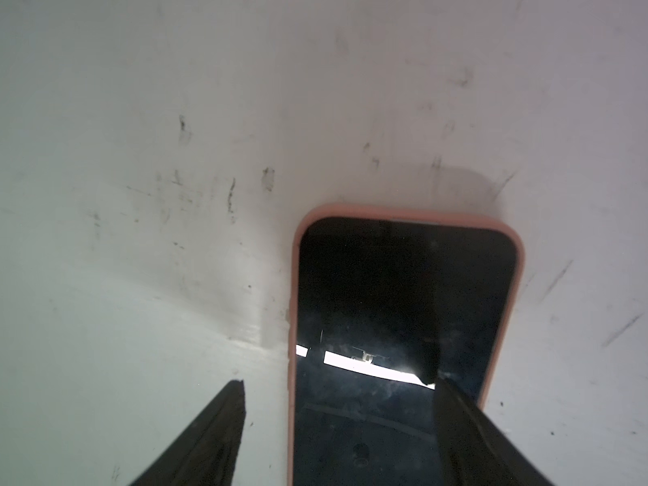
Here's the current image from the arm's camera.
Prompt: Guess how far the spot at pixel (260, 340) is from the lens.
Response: 11.1 cm

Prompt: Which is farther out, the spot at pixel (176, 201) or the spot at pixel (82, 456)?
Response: the spot at pixel (82, 456)

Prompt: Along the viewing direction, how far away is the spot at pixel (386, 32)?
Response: 7.8 cm

